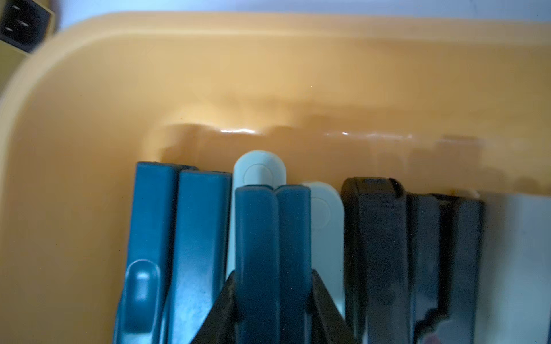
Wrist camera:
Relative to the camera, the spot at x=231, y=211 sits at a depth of 0.11 m.
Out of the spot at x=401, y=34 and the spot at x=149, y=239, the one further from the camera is the spot at x=149, y=239.
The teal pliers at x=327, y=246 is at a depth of 0.10 m.
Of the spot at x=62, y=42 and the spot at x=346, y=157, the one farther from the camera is the spot at x=346, y=157.
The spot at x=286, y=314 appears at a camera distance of 0.07 m.
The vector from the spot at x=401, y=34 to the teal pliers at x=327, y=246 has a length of 0.09 m.
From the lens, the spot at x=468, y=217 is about 0.10 m away.
